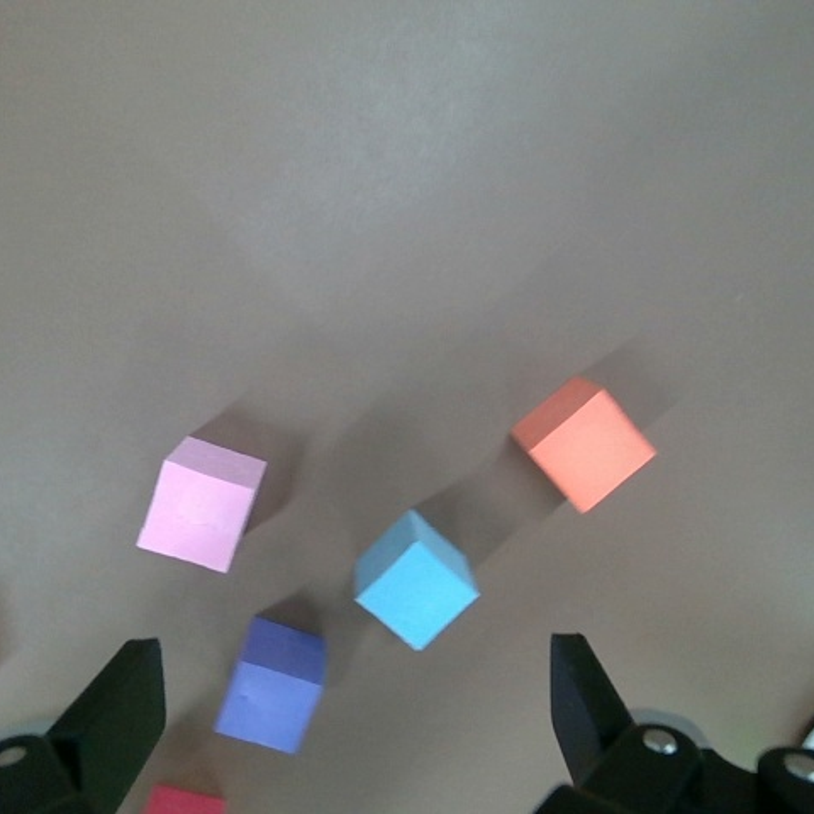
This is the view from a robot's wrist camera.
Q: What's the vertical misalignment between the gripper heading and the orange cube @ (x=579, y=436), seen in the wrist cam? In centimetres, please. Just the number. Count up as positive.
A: +1.1
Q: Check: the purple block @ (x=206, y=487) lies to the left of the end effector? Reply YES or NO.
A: YES
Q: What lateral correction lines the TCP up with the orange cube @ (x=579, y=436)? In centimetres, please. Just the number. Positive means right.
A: +13.0
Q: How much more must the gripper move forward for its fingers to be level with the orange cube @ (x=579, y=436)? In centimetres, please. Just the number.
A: 26.6
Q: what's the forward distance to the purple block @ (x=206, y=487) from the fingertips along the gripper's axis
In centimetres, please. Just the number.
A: 25.7
